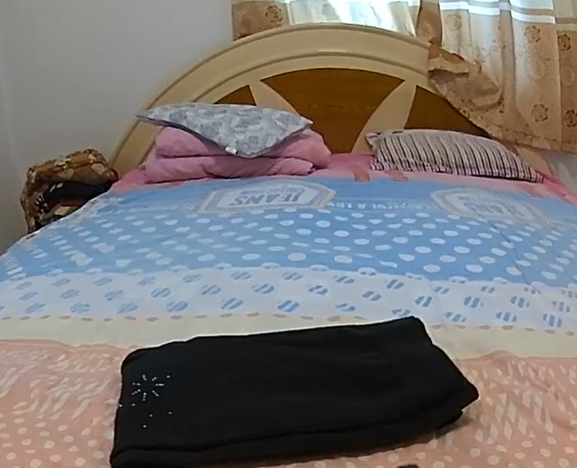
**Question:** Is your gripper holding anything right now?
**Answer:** Nothing that I can see.

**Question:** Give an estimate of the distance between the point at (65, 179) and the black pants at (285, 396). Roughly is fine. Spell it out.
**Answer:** Sixty-two inches

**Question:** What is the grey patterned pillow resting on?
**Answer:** The grey patterned pillow is resting on a folded pink stack of bedding.

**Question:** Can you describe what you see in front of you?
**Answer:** I see a bed with a colourful dotted cover, pillows and folded pink bedding near a curved headboard, and a folded black garment at the near end.

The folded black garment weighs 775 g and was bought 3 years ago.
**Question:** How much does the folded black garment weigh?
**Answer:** The folded black garment weighs 775 g.

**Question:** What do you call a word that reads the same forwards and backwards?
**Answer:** A palindrome

